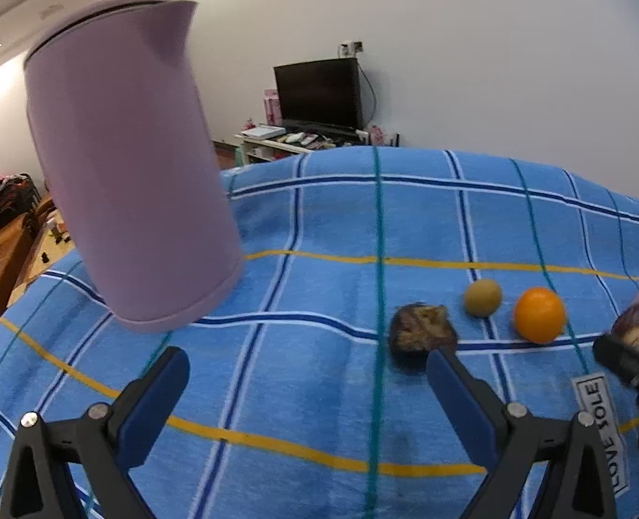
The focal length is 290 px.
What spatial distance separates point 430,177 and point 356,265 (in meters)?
0.11

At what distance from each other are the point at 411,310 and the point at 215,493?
14.3cm

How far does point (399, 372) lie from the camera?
0.487 ft

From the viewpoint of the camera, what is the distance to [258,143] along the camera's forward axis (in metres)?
1.95

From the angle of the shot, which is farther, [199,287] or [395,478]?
[199,287]

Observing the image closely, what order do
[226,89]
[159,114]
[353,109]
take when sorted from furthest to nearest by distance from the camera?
[226,89] > [353,109] > [159,114]

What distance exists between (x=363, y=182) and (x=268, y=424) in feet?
0.70

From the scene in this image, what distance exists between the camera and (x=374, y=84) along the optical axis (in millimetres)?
1428

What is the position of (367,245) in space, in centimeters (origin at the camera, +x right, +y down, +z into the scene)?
(4.0, -1.2, 23.9)

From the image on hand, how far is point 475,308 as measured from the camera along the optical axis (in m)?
0.17

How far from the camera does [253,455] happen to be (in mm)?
107

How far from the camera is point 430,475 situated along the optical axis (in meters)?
0.10

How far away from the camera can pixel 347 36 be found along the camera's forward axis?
4.437 feet

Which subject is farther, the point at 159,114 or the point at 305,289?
the point at 305,289

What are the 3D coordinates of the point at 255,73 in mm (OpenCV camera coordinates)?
(-569, -1723, 2197)

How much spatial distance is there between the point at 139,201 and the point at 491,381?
0.24 m

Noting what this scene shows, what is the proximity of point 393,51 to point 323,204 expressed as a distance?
1.49 m

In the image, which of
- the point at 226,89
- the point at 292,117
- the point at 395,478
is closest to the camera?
the point at 395,478

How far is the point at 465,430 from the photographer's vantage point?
71 mm

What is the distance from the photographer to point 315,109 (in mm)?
1705

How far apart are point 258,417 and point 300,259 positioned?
137mm

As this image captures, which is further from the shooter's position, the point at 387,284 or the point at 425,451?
the point at 387,284

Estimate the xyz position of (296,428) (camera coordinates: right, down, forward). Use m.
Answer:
(-0.010, 0.080, 0.119)
